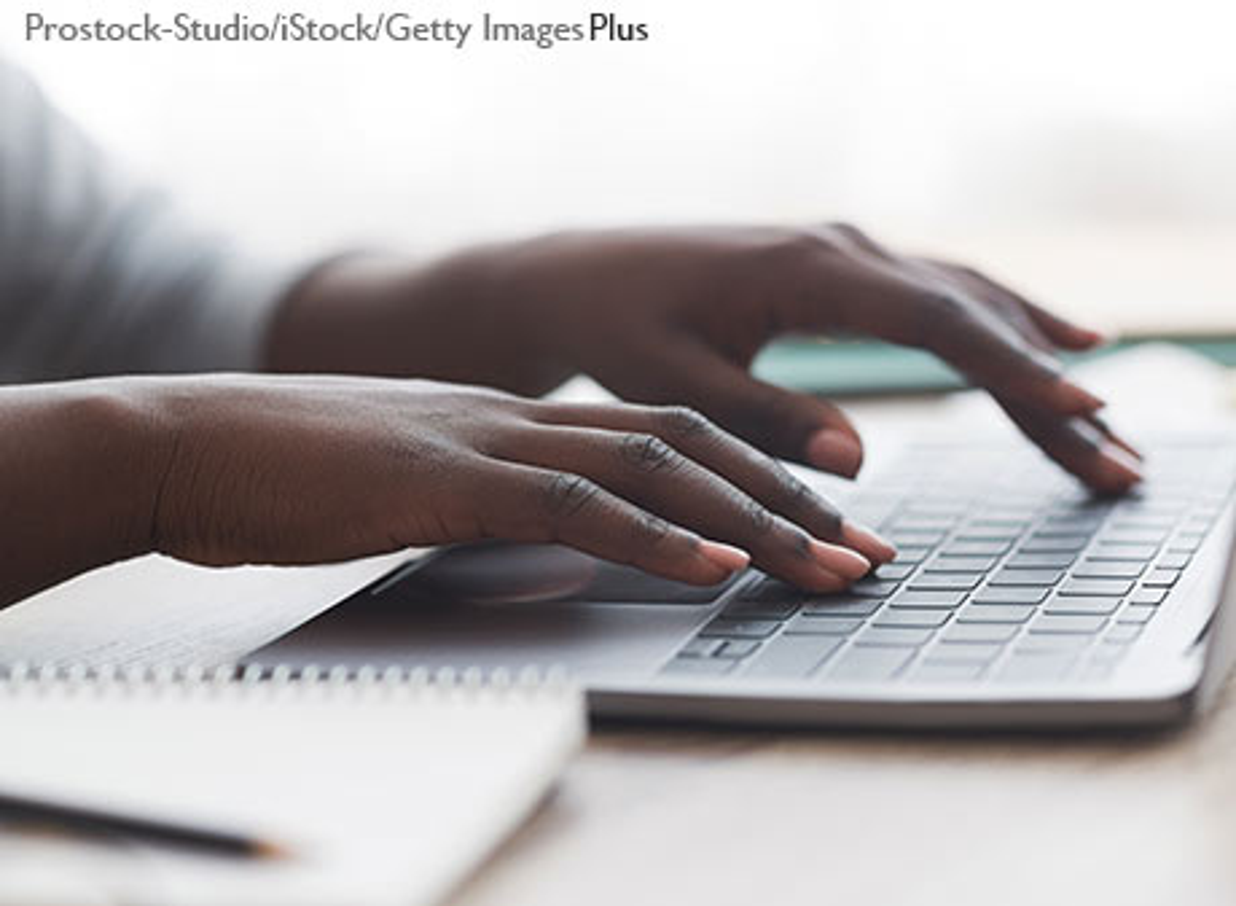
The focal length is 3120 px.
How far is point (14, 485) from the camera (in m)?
0.726
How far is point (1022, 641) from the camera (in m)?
0.676
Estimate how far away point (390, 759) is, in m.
0.592
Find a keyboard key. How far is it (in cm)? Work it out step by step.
Position in the image: (793, 657)
Edges: (745, 673), (842, 641)
Size in the image = sqrt((842 - 745)**2 + (673 - 641)**2) = 102 px
Physical size ~ 2.2 cm
Depth = focal length * physical size / size in the image = 3120 * 2.2 / 102 = 67.3 cm
